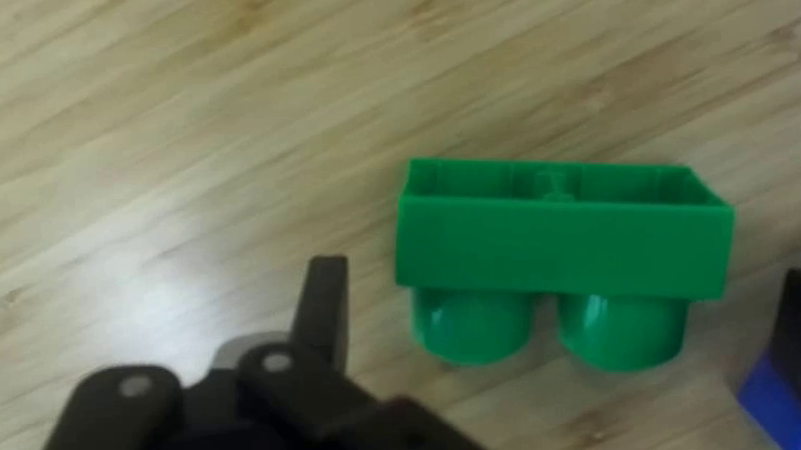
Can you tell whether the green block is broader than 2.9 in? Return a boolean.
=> false
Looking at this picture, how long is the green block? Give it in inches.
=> 2.3
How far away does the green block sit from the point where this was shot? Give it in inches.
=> 5.5
